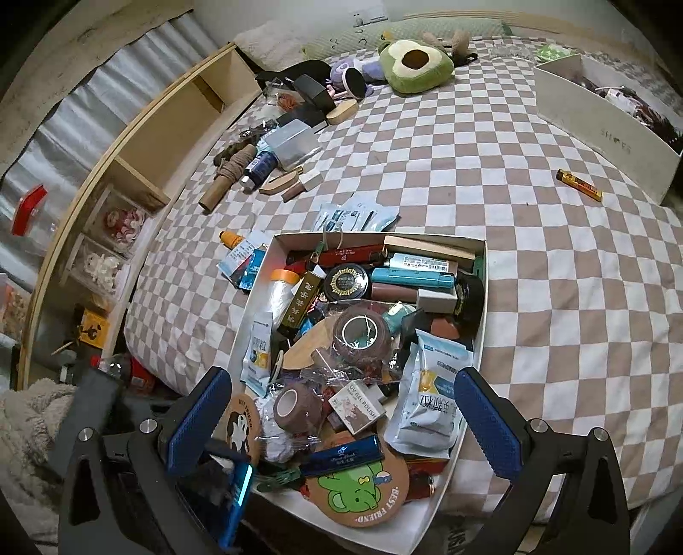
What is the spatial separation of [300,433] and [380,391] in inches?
3.30

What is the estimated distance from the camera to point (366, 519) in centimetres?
16.5

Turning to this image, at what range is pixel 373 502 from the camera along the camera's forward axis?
0.565 ft

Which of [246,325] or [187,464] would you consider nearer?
[187,464]

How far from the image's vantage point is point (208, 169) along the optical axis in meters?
0.673

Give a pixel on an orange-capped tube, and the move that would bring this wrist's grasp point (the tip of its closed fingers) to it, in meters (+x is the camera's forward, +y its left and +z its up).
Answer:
[233, 239], offset (0.317, 0.204, 0.136)

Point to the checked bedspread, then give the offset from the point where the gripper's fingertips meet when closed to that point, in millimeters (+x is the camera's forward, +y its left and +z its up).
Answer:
(533, 264), offset (111, -212, 70)

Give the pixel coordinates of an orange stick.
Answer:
(578, 184)

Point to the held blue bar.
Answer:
(240, 482)

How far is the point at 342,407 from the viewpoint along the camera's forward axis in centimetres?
20.7

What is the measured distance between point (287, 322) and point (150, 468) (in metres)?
0.249

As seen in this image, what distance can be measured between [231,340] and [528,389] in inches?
15.00

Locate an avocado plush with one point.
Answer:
(413,64)

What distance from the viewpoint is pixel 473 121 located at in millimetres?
373

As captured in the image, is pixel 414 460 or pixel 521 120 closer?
pixel 414 460

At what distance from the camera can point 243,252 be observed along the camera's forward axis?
417 millimetres

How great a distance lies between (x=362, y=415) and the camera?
19.8cm

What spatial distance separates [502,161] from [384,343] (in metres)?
0.339

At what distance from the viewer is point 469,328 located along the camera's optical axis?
23.3 centimetres

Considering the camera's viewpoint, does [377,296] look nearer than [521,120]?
Yes

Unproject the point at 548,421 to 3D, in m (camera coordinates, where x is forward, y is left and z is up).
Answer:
(0.169, -0.191, -0.120)

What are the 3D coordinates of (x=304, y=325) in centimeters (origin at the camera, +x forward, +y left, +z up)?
(29.6, 4.6, -3.6)
